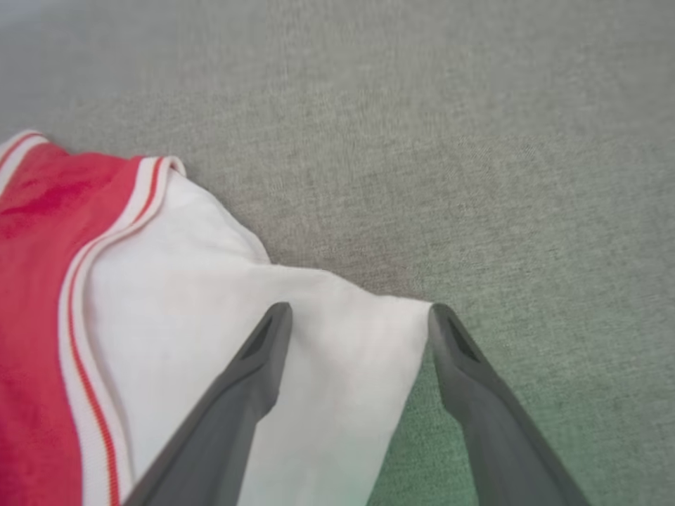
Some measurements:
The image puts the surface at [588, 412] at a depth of 11 centimetres.
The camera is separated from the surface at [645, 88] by 14 centimetres.
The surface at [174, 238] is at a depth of 13 centimetres.
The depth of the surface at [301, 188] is 14 centimetres.
